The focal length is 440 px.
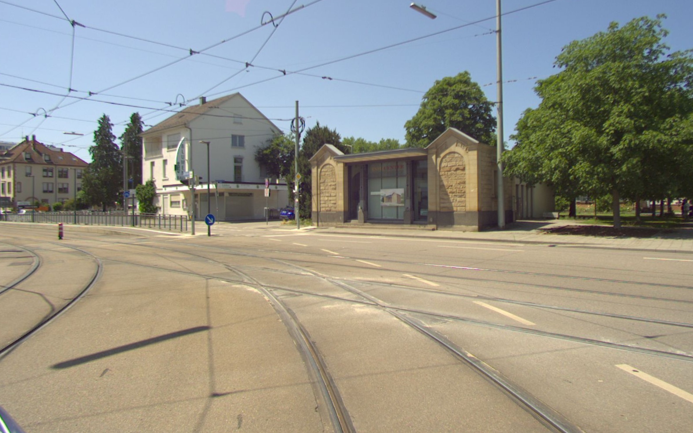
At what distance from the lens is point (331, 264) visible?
10149 millimetres

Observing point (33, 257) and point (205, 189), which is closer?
point (33, 257)

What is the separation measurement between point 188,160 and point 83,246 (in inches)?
1204

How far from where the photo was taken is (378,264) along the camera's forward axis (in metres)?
10.2

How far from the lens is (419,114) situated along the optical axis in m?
42.2

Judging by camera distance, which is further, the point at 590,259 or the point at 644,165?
the point at 644,165

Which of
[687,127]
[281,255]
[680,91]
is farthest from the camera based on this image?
[680,91]

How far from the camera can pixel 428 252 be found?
1225 cm

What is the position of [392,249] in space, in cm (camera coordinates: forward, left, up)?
(1347, -142, -97)

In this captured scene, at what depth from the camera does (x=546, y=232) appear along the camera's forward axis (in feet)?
64.1

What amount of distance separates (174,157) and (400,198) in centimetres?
3165

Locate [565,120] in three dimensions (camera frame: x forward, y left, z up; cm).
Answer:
(1940, -978, 417)

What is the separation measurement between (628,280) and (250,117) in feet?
154

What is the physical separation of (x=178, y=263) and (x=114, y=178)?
6612 cm

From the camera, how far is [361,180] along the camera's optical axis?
27306 millimetres

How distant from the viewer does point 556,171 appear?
64.8ft

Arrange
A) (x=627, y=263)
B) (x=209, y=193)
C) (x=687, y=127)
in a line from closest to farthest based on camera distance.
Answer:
1. (x=627, y=263)
2. (x=687, y=127)
3. (x=209, y=193)

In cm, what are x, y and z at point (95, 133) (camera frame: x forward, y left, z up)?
(6737, 3890, 1247)

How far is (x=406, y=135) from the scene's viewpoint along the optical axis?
44099 mm

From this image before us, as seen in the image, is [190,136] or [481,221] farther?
[190,136]

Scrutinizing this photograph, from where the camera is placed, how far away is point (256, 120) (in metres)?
50.5

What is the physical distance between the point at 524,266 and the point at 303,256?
5694 millimetres

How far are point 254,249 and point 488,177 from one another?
14.4m
